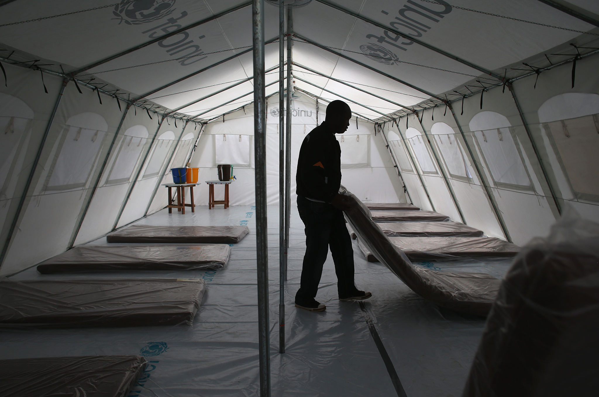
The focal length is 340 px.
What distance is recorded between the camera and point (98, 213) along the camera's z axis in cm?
488

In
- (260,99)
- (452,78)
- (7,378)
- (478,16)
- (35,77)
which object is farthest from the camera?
(452,78)

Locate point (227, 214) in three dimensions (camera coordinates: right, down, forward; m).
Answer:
(-1.55, 0.34, 7.22)

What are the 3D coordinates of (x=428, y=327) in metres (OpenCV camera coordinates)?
(0.87, 0.88, 2.27)

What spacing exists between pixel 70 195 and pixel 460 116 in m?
4.98

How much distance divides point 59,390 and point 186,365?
0.58 metres

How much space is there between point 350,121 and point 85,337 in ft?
24.8

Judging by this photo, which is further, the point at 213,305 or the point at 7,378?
the point at 213,305

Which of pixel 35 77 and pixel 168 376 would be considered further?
pixel 35 77

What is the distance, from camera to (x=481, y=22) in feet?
7.80

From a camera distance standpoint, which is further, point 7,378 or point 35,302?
point 35,302

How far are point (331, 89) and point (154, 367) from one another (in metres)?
5.89

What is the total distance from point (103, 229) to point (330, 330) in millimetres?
4369

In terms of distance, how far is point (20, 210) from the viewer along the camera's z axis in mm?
3217

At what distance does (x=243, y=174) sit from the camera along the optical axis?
28.3ft

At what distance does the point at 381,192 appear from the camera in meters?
8.62

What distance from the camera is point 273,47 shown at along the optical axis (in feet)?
16.3

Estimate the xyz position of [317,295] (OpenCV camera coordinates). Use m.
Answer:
(0.15, 0.83, 2.86)

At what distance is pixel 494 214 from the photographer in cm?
467

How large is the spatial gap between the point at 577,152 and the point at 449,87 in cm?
152

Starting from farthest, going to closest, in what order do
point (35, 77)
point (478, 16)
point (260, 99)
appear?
point (35, 77) > point (478, 16) > point (260, 99)

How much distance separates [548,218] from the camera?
3.66 meters

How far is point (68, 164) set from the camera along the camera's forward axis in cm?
371
